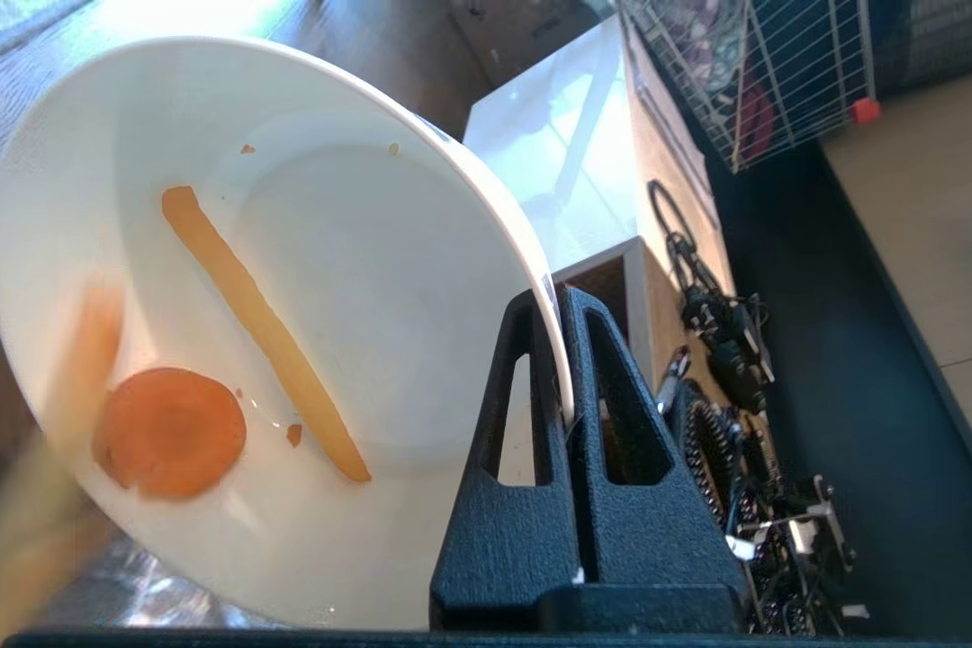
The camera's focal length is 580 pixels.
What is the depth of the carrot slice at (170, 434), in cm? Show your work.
Actual size ≈ 3.1 cm
Edge pixels: (145, 496), (196, 373)
Size in the image = √((196 - 145)² + (496 - 373)²) = 133 px
Depth = focal length × actual size / size in the image = 580 × 3.1 / 133 = 13.5 cm
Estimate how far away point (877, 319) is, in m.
0.833
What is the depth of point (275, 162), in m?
0.133
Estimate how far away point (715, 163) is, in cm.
103.8
